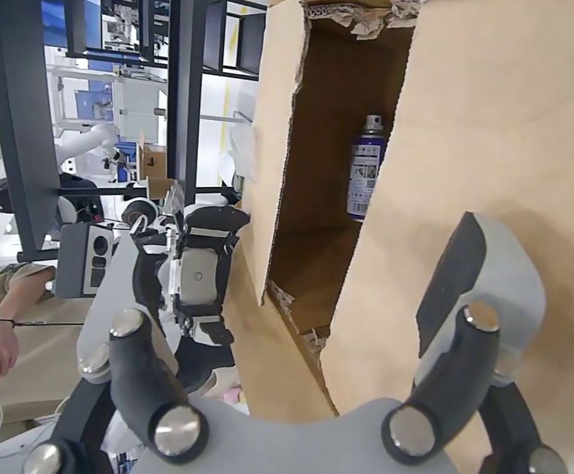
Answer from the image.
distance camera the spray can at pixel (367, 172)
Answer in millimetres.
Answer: 330
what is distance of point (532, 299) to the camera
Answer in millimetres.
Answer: 74
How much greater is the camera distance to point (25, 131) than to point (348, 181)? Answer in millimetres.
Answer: 266
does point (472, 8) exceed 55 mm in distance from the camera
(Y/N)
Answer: Y.
